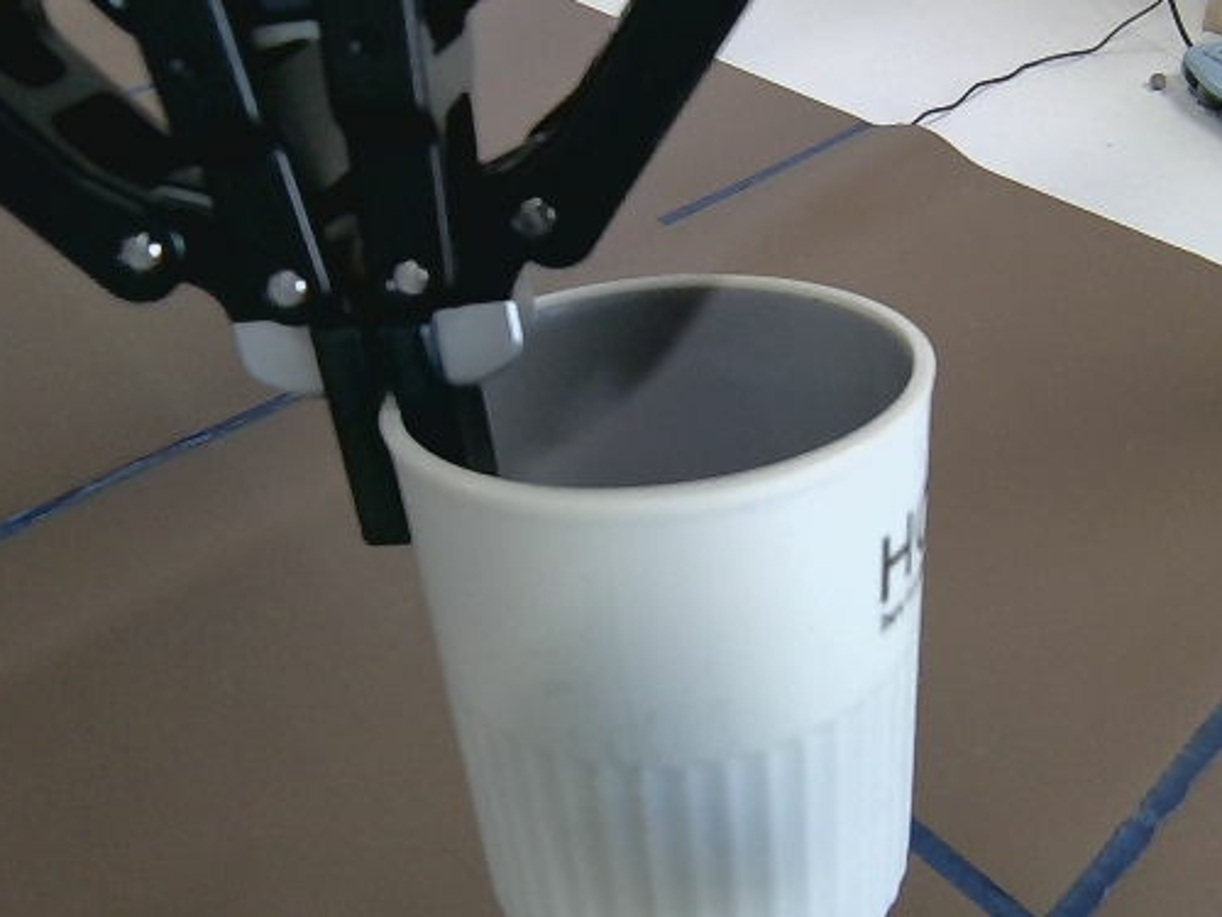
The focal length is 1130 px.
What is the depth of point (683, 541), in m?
0.146
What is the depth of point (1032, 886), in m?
0.357
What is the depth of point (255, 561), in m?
0.466
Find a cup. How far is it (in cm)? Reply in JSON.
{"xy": [673, 597], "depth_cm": 14.9}
